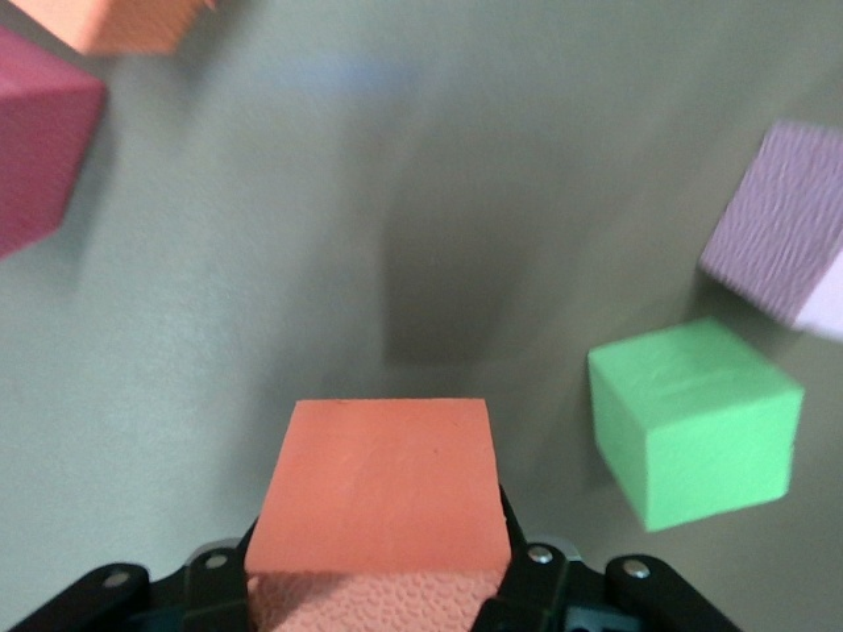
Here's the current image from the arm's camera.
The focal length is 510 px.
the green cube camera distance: 18.6 cm.
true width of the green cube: 9.4 cm.
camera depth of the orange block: 12.5 cm.
